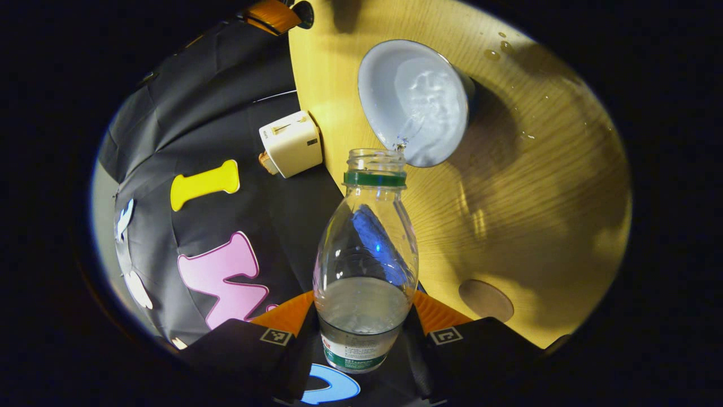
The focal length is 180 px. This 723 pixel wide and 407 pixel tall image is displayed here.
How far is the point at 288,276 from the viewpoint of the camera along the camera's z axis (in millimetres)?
344

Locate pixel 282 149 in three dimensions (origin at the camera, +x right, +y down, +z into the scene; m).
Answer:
(-0.181, -0.147, 0.364)

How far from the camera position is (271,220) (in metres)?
0.398

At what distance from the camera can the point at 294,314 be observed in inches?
3.08

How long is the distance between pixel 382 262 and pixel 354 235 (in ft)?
0.062

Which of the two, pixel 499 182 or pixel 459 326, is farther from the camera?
pixel 499 182

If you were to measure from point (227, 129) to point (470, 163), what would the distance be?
760 mm

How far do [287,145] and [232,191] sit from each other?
226 millimetres

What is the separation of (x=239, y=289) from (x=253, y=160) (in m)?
0.418

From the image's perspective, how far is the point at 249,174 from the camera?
444 mm

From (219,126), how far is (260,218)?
48.8 cm

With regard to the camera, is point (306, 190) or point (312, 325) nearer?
point (312, 325)

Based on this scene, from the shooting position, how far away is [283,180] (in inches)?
18.03

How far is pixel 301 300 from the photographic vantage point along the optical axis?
96 millimetres

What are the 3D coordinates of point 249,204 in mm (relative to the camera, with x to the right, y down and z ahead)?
(-292, -3, 403)

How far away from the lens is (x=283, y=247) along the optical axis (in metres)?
0.373

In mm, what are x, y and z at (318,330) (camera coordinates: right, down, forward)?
(-26, 85, 81)

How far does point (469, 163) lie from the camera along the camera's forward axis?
123 mm

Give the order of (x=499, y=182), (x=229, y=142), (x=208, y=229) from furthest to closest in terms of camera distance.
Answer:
(x=229, y=142) → (x=208, y=229) → (x=499, y=182)

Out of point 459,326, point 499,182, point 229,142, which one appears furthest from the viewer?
point 229,142

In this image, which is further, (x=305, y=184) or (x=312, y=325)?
(x=305, y=184)

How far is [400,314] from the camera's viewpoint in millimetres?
78

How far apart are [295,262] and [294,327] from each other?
0.327 meters
